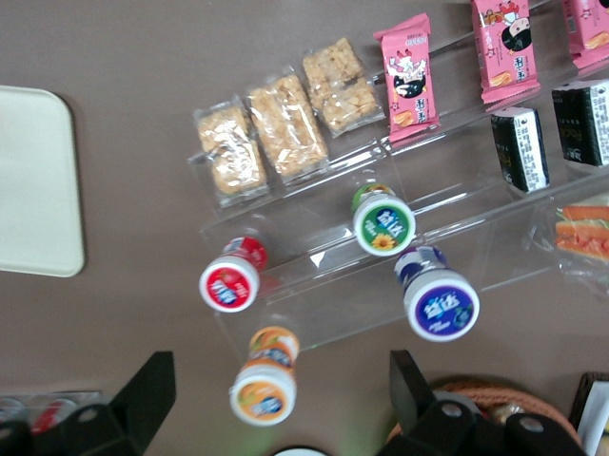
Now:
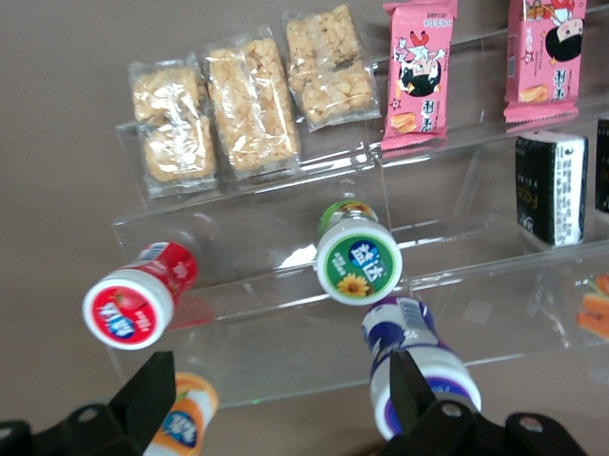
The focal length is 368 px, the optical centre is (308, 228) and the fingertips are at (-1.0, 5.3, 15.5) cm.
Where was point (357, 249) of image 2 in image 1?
[381, 215]
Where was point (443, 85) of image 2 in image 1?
[429, 85]
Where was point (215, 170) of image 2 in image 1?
[266, 179]
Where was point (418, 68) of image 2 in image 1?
[407, 77]
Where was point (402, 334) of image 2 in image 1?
[420, 267]
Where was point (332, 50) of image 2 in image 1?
[340, 74]
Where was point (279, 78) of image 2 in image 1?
[304, 102]
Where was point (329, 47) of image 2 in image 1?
[338, 71]
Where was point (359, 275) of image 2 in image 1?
[386, 234]
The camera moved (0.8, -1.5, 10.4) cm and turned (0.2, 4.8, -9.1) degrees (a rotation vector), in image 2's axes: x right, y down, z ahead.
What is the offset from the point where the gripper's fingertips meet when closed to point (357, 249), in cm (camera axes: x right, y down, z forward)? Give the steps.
In image 1: (381, 215)
Lens distortion: small
With the camera's turn undone = (381, 215) rotated by (-0.2, -4.8, 9.1) degrees = (351, 226)
Parallax in y = 226 - 249 = -23 px
Pixels from centre = 226 - 228 = -2 px
Depth = (focal length * move down - pixels from centre * move ahead) / parallax = (368 * (-1.5) - (-2) * 10.4) / (-23) = (-552 - (-20.8)) / (-23) = -531.2 / (-23) = 23.1 cm
Right of the camera = (x - centre x) * depth / focal length = (357 - 308) * 23.1 / 368 = 3.1 cm
Down from the camera = (y - centre y) * depth / focal length = (249 - 228) * 23.1 / 368 = 1.3 cm
From the fingertips = (right, down, depth) - fingertips = (3.1, 1.3, 23.1) - (-1.0, 5.3, 15.5) = (4.1, -4.0, 7.6) cm
Would the fingertips close on that exact spot? no
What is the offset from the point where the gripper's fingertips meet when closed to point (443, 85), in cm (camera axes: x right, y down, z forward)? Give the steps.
In image 1: (429, 85)
Lens distortion: small
With the camera's turn undone = (429, 85) rotated by (-0.2, -4.8, 9.1) degrees = (416, 108)
Parallax in x = 416 - 443 = -27 px
Pixels from centre = 416 - 308 = 108 px
Depth = (focal length * move right - pixels from centre * move ahead) / parallax = (368 * 0.8 - 108 * 10.4) / (-27) = (294.4 - 1123.2) / (-27) = -828.8 / (-27) = 30.7 cm
Right of the camera: about 11.4 cm
Down from the camera: about -12.1 cm
From the fingertips = (right, down, depth) - fingertips = (11.4, -12.1, 30.7) - (-1.0, 5.3, 15.5) = (12.4, -17.4, 15.2) cm
Would the fingertips close on that exact spot? no
